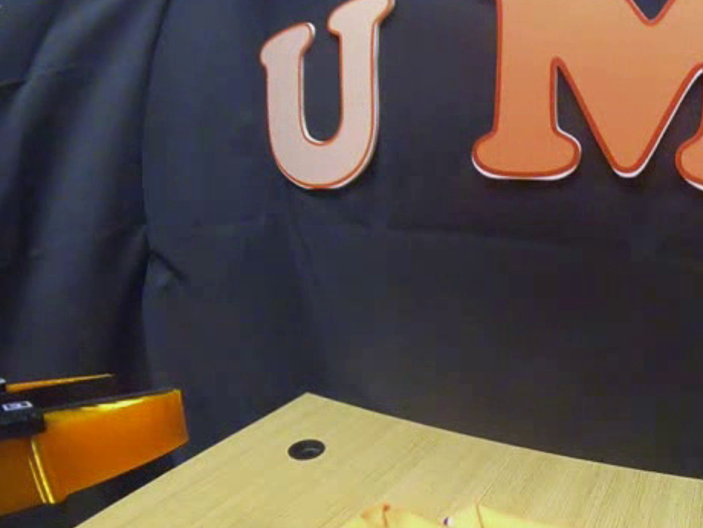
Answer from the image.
| measured depth of pixel (208, 210) | 0.781 m |
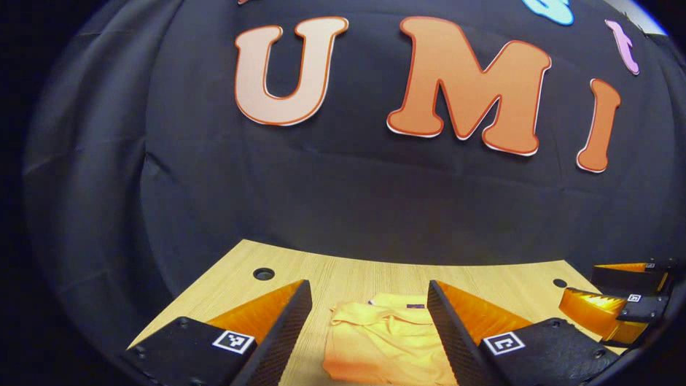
| measured depth of pixel (302, 166) | 0.565 m |
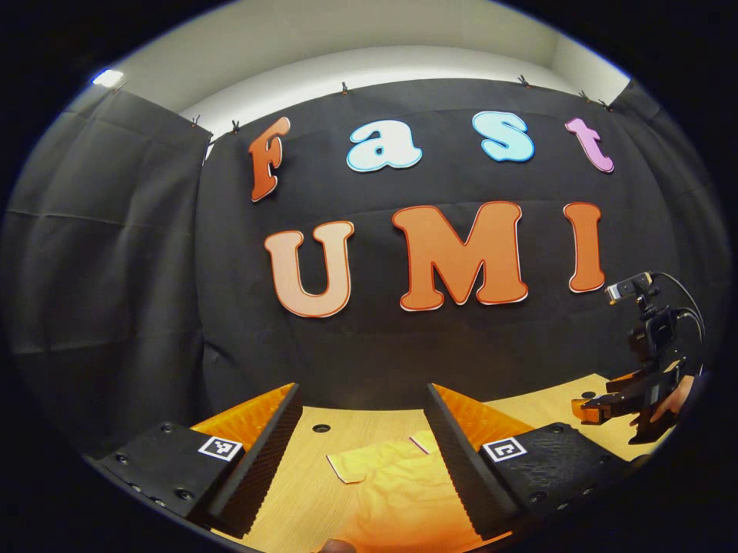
| measured depth of pixel (380, 107) | 0.710 m |
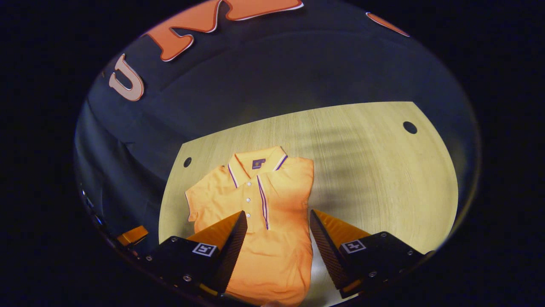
| measured depth of pixel (188, 214) | 0.348 m |
